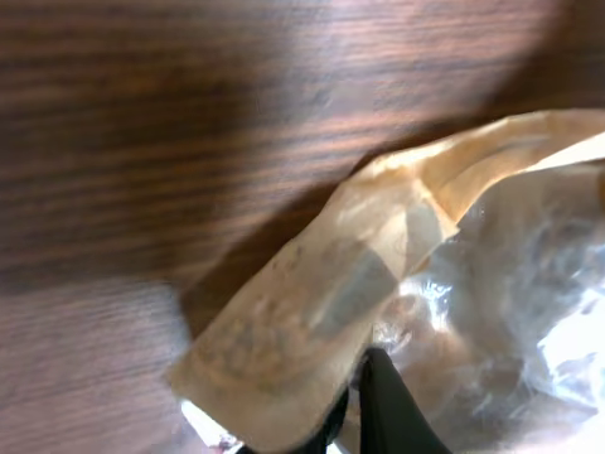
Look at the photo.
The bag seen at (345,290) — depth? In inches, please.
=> 3.4 inches
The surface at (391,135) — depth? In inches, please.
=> 3.8 inches
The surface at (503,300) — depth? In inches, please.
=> 4.3 inches
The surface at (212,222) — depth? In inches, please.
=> 3.8 inches
